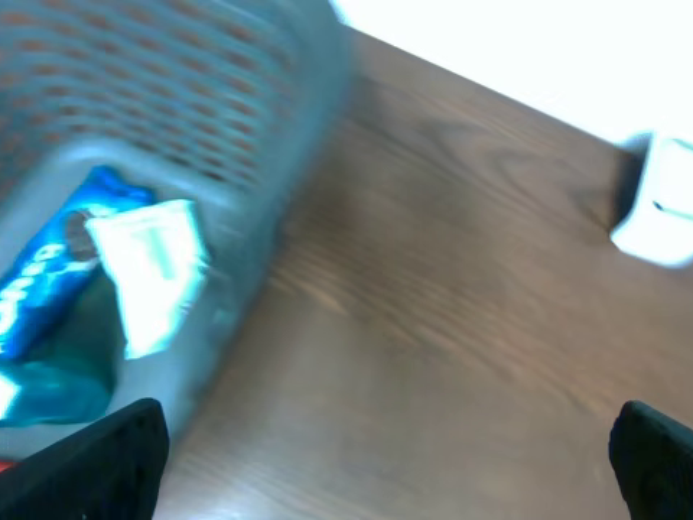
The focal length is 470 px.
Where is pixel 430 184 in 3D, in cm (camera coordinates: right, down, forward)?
(9.8, -8.8, 53.7)

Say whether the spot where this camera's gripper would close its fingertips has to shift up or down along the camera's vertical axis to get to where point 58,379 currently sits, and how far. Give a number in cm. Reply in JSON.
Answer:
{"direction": "down", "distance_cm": 4.9}

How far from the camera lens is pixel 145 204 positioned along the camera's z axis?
44.4 cm

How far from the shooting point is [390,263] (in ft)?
1.640

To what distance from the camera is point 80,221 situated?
16.82 inches

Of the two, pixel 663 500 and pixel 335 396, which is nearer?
pixel 663 500

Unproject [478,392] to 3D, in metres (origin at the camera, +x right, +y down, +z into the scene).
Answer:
(0.134, 0.134, 0.463)

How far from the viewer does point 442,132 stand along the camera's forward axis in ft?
1.848

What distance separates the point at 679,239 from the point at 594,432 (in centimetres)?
23.4

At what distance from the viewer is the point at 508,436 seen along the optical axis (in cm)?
45.1

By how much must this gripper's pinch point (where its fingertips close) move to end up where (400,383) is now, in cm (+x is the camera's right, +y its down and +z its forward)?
(4.7, 8.8, 36.4)

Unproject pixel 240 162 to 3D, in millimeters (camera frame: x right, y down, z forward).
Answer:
(-91, -84, 414)

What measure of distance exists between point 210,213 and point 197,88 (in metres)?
0.138

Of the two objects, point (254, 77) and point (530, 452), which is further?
point (530, 452)

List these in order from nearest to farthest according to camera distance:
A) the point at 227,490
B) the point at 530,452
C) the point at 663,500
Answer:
the point at 663,500
the point at 227,490
the point at 530,452

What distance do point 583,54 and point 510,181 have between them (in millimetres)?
160

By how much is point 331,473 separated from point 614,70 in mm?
523

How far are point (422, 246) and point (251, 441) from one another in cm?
25.8

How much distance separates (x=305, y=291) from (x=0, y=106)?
29.4 cm

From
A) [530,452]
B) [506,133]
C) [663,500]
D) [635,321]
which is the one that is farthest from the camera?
[506,133]

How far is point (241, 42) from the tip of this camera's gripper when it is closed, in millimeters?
269

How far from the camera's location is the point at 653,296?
0.519 m

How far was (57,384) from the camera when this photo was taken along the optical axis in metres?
0.336

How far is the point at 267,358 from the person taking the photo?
0.454m

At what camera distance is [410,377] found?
18.18 inches

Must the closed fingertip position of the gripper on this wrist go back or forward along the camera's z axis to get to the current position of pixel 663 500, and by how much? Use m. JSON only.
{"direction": "back", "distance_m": 0.019}

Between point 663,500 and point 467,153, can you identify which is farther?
point 467,153
